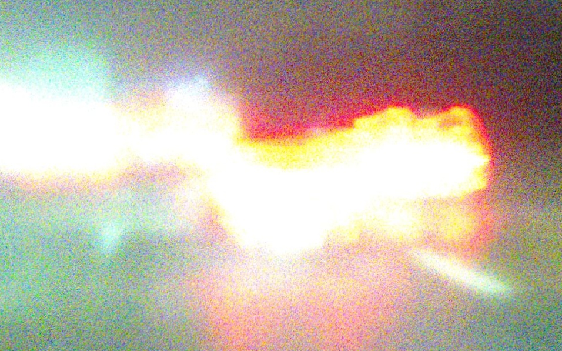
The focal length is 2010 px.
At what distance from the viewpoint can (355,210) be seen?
20.3m

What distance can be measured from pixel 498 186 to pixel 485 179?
0.36 metres

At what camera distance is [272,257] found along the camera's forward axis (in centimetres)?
2014

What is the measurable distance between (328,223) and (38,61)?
142ft

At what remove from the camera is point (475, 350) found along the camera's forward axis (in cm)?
1391

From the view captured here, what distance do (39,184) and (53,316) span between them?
47.1 metres

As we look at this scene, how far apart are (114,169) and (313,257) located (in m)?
42.9

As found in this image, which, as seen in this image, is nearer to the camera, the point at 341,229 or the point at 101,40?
the point at 341,229

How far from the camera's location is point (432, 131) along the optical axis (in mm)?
37588

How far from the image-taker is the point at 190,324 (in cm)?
1550

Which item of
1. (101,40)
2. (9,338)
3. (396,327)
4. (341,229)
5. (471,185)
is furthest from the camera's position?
(101,40)

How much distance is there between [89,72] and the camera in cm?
6250

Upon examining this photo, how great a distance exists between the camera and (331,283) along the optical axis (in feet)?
64.6

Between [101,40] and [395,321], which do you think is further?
[101,40]

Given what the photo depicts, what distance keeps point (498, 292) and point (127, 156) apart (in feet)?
147

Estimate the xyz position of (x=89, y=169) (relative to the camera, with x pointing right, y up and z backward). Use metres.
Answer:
(-5.98, 0.18, -62.77)

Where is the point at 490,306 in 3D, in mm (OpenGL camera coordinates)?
(1743, -1084, -16815)

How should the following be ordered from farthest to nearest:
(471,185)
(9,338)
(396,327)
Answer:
(471,185), (396,327), (9,338)

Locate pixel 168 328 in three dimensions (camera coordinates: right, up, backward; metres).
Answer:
(-0.85, -1.14, -15.14)

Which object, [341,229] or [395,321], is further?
[341,229]

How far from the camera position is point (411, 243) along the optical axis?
67.1 feet

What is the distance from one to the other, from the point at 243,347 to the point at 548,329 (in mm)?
2595

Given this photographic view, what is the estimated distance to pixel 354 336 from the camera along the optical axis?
14.8m
